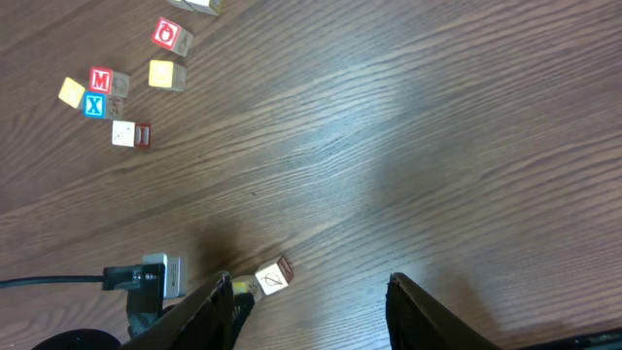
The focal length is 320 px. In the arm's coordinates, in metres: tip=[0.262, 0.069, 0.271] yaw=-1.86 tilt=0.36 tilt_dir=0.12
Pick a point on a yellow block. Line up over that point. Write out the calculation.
Yellow block: pixel (72, 90)
Spot straight below the gripper: (345, 180)
Error right in the image ~ -0.344 m
Error up in the image ~ 0.109 m
Image right, in the arm's axes = (cos(yaw), sin(yaw)) = (cos(-1.86), sin(-1.86)) = (-0.285, -0.958)
Image up, in the arm's axes = (-sin(yaw), cos(yaw)) = (0.958, -0.285)
Move = error right * image right + error up * image up = -0.344 * (-0.285, -0.958) + 0.109 * (0.958, -0.285) = (0.202, 0.298) m
Target = tip + move = (0.262, 0.069) + (0.202, 0.298) = (0.464, 0.367) m
Length of the move = sqrt(0.202**2 + 0.298**2) = 0.360 m
Lined up already (within 0.02 m)? 0.360 >= 0.02, so no
